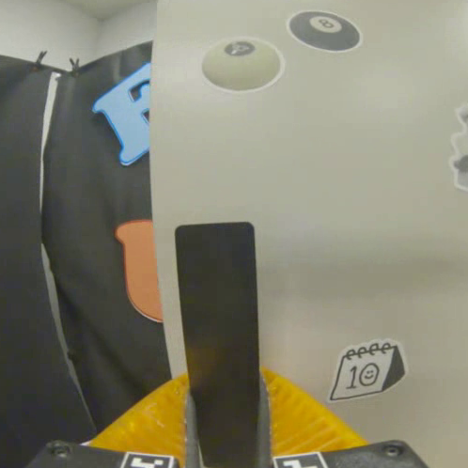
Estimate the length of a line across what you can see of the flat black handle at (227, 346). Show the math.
True span: about 3.1 cm
Opposite edges: (184, 349), (257, 345)
Span in the image = sqrt((257 - 184)^2 + (349 - 345)^2) = 73 px
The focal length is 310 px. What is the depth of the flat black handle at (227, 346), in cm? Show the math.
Depth = focal length * true span / span in the image = 310 * 3.1 / 73 = 13.2 cm
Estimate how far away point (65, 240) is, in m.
0.928
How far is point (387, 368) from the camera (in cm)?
16.5
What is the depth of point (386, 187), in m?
0.153
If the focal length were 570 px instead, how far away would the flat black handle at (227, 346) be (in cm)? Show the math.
Depth = focal length * true span / span in the image = 570 * 3.1 / 73 = 24.2 cm
